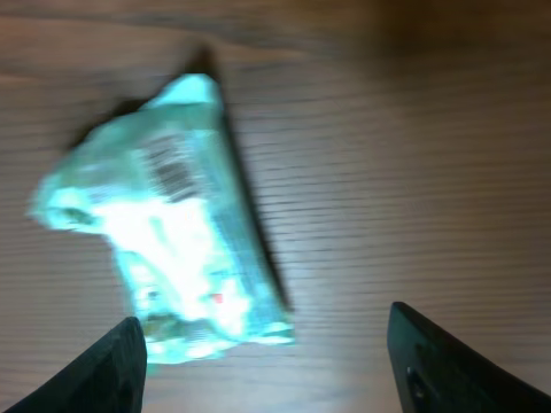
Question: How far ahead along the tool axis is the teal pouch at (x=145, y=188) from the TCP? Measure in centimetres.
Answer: Around 4.5 centimetres forward.

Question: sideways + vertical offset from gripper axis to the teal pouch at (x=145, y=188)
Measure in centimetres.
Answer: Shift 3.7 centimetres left and 2.4 centimetres up.

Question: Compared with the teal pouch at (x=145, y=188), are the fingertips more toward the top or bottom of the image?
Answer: The fingertips are nearer the bottom of the image than the teal pouch at (x=145, y=188).

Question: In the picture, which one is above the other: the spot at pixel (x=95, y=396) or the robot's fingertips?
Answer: In the picture, the robot's fingertips are above the spot at pixel (x=95, y=396).

